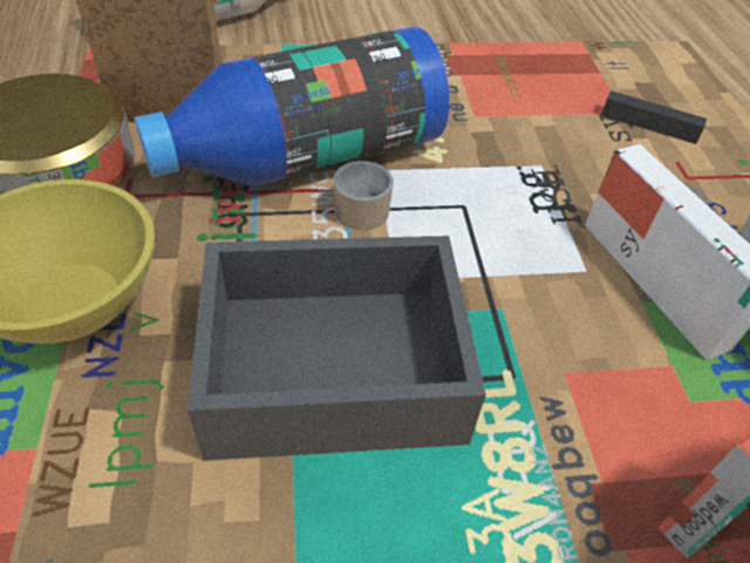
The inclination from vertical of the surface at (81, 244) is 38 deg.
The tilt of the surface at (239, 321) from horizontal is 0 deg.
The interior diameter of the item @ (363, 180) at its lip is 0.027 m.
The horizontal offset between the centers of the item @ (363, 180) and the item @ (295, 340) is 0.101 m.
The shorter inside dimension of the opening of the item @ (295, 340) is 0.070 m.
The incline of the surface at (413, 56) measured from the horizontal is 26 deg.
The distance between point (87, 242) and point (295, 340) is 0.110 m.
